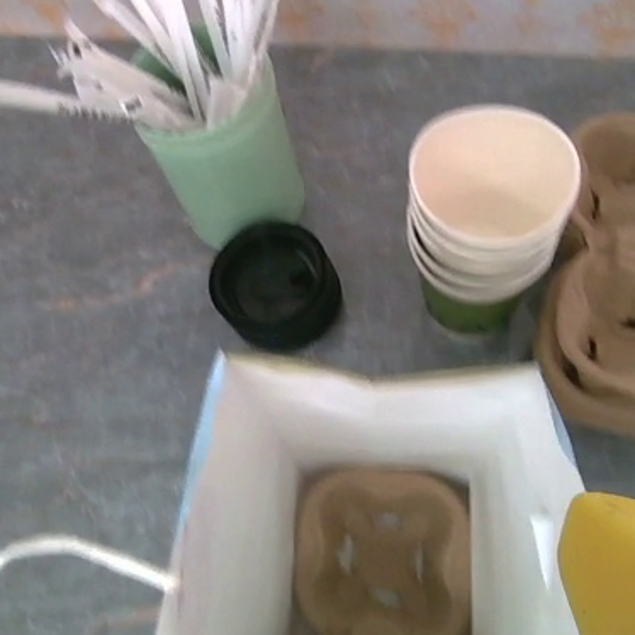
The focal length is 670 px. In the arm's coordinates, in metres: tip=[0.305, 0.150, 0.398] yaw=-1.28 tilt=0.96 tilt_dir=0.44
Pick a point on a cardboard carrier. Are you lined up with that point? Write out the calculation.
Cardboard carrier: pixel (377, 562)
Where the gripper would land if lowered vertically: (388, 603)
Gap right in the picture ~ -0.005 m
Gap up in the picture ~ 0.025 m
Picture right, in the arm's axes = (cos(yaw), sin(yaw)) = (cos(-1.28), sin(-1.28)) = (0.287, -0.958)
Picture up, in the arm's axes = (-sin(yaw), cos(yaw)) = (0.958, 0.287)
Move = gap right * picture right + gap up * picture up = -0.005 * (0.287, -0.958) + 0.025 * (0.958, 0.287) = (0.023, 0.012) m
New position = tip + move = (0.305, 0.150) + (0.023, 0.012) = (0.328, 0.162) m
Distance to move = sqrt(0.023**2 + 0.012**2) = 0.026 m
Lined up (within 0.02 m)? 0.026 >= 0.02, so no
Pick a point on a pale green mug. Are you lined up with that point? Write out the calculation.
Pale green mug: pixel (228, 170)
Where the gripper would land if lowered vertically: (388, 603)
Gap right in the picture ~ -0.083 m
Gap up in the picture ~ 0.273 m
Picture right, in the arm's axes = (cos(yaw), sin(yaw)) = (cos(-1.28), sin(-1.28)) = (0.287, -0.958)
Picture up, in the arm's axes = (-sin(yaw), cos(yaw)) = (0.958, 0.287)
Move = gap right * picture right + gap up * picture up = -0.083 * (0.287, -0.958) + 0.273 * (0.958, 0.287) = (0.238, 0.158) m
New position = tip + move = (0.305, 0.150) + (0.238, 0.158) = (0.543, 0.308) m
Distance to move = sqrt(0.238**2 + 0.158**2) = 0.286 m
Lined up (within 0.02 m)? 0.286 >= 0.02, so no
